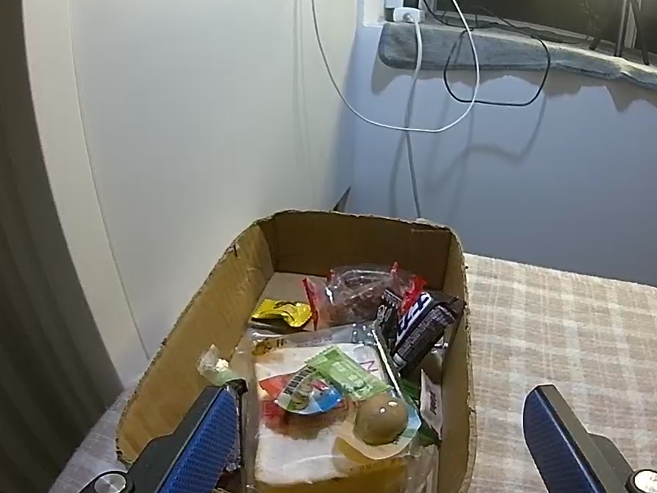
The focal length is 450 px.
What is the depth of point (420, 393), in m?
0.285
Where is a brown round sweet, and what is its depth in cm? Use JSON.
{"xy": [382, 414], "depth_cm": 21.9}
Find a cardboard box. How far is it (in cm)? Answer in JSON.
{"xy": [292, 242], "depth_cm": 39.4}
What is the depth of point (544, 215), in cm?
83.5
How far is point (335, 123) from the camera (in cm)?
71.8
